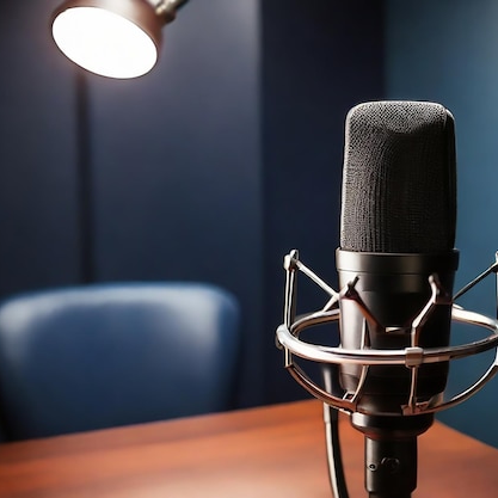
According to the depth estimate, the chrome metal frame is 48.5 cm from the camera.
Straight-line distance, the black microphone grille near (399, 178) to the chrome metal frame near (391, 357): 8.9 cm.
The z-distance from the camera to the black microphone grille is 52.5 cm.
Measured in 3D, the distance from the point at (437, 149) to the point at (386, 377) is 10.8 cm.
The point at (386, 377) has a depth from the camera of 51.8 cm.
